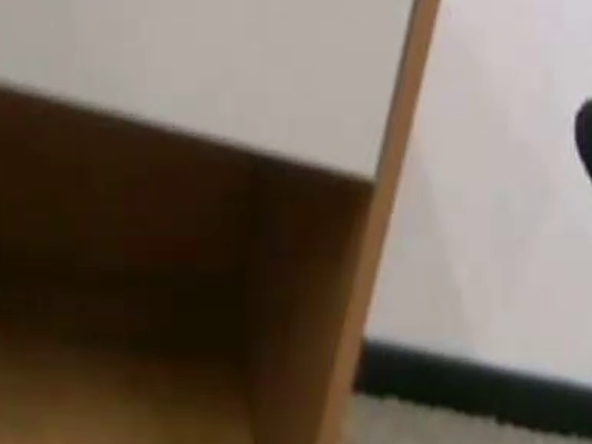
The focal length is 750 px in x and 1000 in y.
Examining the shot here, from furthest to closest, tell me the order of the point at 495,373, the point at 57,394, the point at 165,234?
the point at 495,373 → the point at 165,234 → the point at 57,394

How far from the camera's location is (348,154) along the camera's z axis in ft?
1.337

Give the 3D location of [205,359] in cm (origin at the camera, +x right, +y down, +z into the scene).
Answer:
(-8.1, 8.9, 66.7)

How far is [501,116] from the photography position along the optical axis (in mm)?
800

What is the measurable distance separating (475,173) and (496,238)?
6.5 cm

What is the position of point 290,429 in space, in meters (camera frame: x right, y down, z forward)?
(-0.005, 0.101, 0.514)

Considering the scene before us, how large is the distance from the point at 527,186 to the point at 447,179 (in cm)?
8.8

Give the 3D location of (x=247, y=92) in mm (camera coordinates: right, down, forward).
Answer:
(-25, -51, 385)

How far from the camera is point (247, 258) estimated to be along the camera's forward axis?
696 millimetres

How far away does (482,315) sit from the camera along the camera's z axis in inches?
34.19

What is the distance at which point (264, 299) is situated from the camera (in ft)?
2.038

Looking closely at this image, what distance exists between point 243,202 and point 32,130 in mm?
209

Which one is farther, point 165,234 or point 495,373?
point 495,373

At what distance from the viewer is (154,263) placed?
744 millimetres

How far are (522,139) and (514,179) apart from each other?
3.3 centimetres

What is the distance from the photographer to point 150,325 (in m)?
0.683

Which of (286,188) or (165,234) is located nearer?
(286,188)

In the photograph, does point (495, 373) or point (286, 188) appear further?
point (495, 373)

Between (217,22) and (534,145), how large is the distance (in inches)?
20.92

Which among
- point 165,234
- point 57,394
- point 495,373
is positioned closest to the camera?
point 57,394

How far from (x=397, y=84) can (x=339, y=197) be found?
84 millimetres

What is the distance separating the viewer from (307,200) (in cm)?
53.6

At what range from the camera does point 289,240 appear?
0.573m
